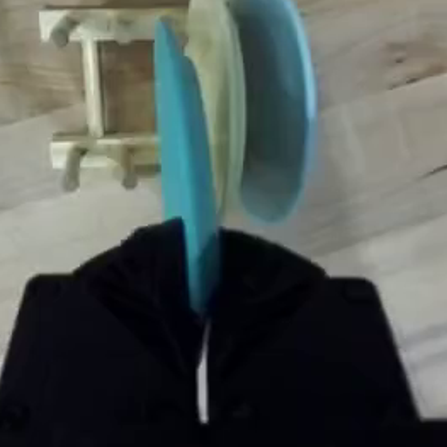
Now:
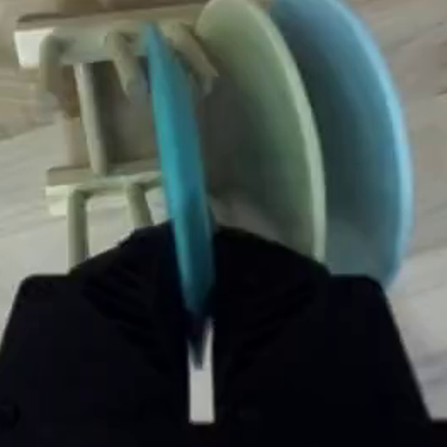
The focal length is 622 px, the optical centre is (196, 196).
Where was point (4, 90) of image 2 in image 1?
[34, 77]
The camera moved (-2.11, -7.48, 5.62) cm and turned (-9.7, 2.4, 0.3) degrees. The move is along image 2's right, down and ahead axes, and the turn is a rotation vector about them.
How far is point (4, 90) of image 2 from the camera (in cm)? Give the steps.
In image 1: (34, 77)
Lens distortion: small
Corrected for the turn = (34, 77) rotated by (9.7, -2.4, -0.3) degrees = (-4, -38)
Disparity in y = -38 − 90 = -128 px
Pixels from centre = -38 − 196 = -234 px
Depth = (focal length × move down − pixels from centre × move ahead) / disparity = (622 × (-7.48) − (-234) × 5.62) / (-128) = (-4652.56 − (-1315.08)) / (-128) = -3337.48 / (-128) = 26.1 cm
